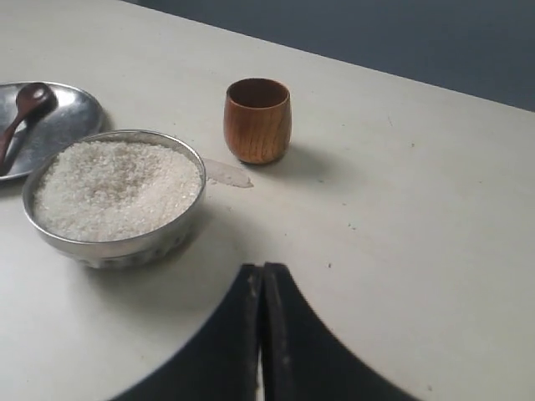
Input: I'm curious how wide the cup is. A rough figure will do.
Output: 7 cm.
Input: Compare the depth of the cup and the steel bowl; which is closer to the camera?
Output: The steel bowl.
Input: Guess how far the spoon is from the lens. A rough figure will do.
Output: 52 cm.
